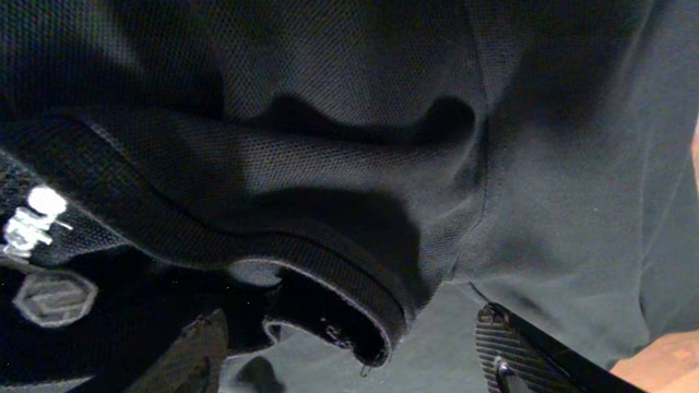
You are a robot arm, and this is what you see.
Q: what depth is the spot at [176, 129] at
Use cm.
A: Approx. 8.2 centimeters.
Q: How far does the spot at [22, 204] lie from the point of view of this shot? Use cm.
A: Approx. 8.4 centimeters.
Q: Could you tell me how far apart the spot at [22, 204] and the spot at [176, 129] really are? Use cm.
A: Approx. 4.2 centimeters.
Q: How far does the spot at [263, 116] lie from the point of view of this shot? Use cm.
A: Approx. 9.2 centimeters.
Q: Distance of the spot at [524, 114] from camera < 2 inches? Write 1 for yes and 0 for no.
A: 0
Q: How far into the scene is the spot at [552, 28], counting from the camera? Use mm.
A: Approx. 107 millimeters.
